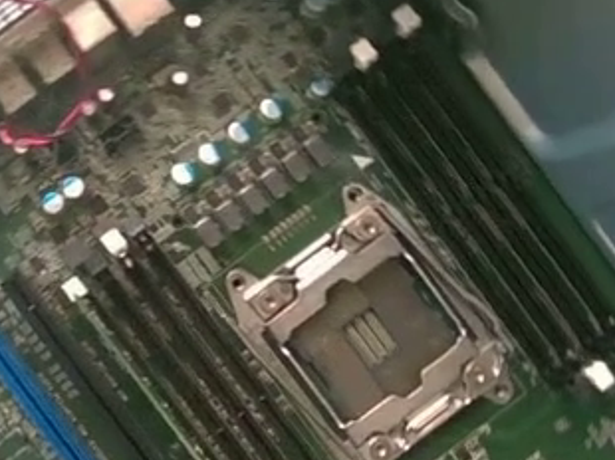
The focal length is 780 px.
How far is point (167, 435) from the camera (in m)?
0.302
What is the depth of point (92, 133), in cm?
30.1
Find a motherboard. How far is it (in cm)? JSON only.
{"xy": [288, 314], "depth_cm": 29.4}
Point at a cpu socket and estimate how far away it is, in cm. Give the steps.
Pixel: (364, 324)
Endpoints: (307, 246), (443, 422)
Apparent size = √((443 − 307)² + (422 − 246)²) = 222 px
Real size ≈ 8.5 cm
Distance = focal length × real size ÷ apparent size = 780 × 8.5 ÷ 222 = 29.9 cm
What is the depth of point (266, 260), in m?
0.302
